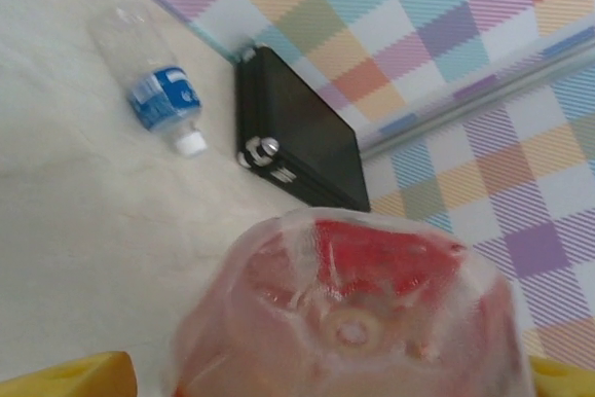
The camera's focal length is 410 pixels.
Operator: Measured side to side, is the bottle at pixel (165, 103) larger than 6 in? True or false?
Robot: False.
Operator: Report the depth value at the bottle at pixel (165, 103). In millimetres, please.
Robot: The bottle at pixel (165, 103) sits about 413 mm away.
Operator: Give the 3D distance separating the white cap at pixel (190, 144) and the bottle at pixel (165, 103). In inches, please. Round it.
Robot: About 2 in.
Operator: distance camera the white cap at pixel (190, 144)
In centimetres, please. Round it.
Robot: Somewhere near 44 cm.
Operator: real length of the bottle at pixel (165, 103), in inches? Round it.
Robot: 7 in end to end.
